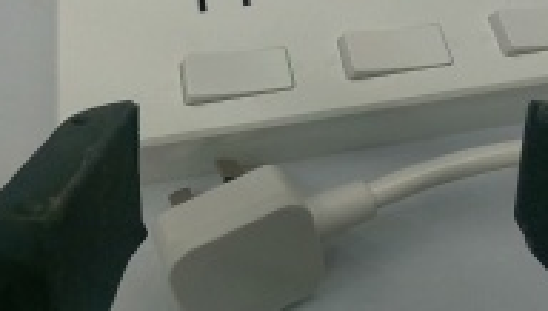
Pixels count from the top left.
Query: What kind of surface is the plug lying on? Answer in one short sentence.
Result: It is lying on a smooth, pale surface.
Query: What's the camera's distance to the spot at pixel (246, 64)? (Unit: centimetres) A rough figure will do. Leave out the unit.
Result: 17
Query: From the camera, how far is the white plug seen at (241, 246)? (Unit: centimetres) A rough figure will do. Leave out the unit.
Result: 14
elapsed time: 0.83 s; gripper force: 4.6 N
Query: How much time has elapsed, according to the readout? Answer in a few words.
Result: 0.83 s
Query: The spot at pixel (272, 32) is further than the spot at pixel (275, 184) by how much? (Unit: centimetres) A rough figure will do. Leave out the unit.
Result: 3
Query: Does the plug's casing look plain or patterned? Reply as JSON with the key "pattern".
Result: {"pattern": "plain"}
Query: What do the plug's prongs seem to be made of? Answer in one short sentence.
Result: The prongs seem to be made of metal.
